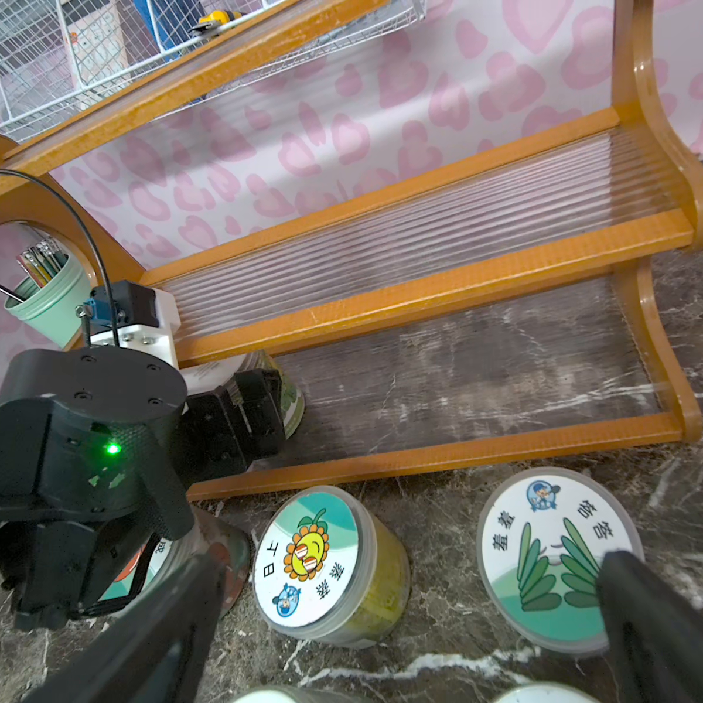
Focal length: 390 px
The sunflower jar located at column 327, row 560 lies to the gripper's left.
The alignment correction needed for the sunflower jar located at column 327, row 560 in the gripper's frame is 5.1 cm left and 13.5 cm down.
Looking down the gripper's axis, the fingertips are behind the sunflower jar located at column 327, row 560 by 10.7 cm.
